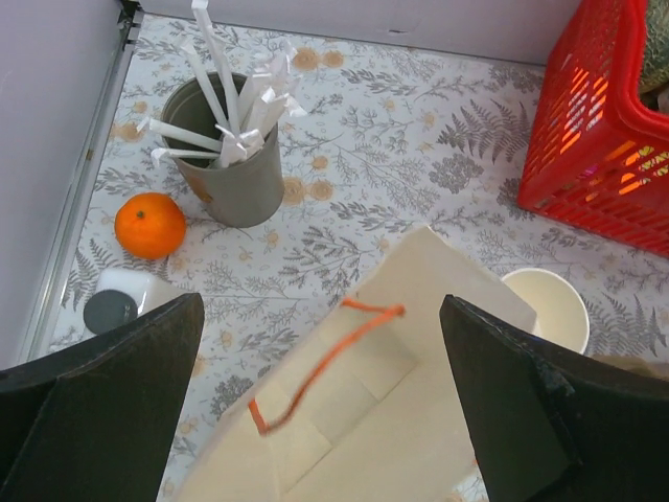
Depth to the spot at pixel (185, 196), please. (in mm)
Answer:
515 millimeters
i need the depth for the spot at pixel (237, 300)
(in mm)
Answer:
486 millimeters
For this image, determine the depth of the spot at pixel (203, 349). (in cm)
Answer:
47 centimeters
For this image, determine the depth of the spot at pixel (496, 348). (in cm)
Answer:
10 centimeters
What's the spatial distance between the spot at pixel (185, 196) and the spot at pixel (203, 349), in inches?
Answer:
8 inches
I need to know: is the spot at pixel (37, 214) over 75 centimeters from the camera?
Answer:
nope
